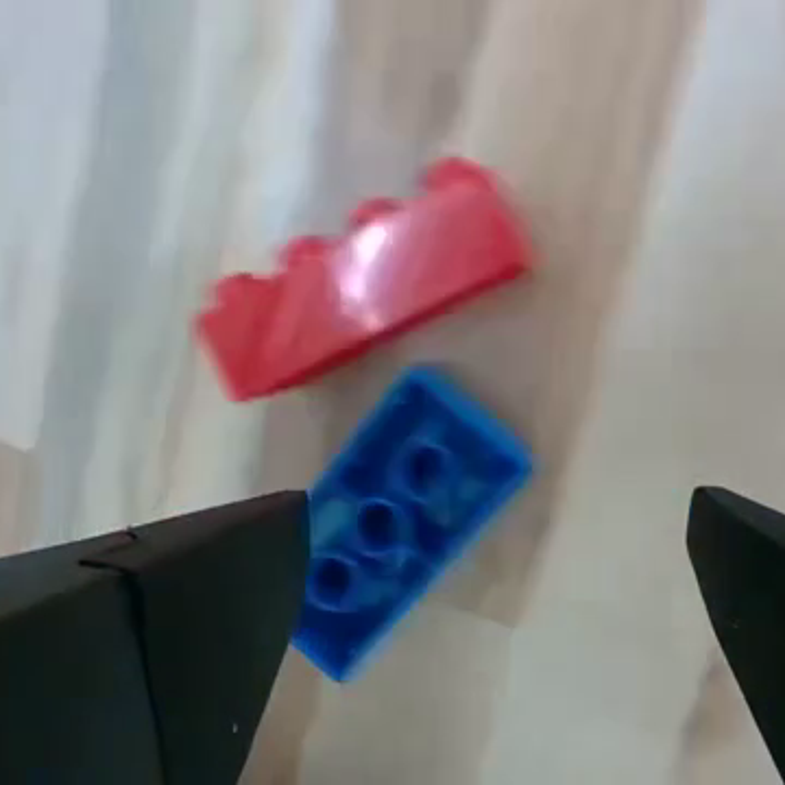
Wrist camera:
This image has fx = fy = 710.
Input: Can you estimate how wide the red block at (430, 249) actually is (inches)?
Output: 0.9 inches
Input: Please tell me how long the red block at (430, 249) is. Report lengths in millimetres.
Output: 68 millimetres
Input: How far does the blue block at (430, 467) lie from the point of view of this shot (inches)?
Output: 6.0 inches
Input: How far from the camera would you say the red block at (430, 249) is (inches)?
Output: 5.6 inches
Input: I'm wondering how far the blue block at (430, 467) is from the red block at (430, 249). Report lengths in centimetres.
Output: 4.6 centimetres
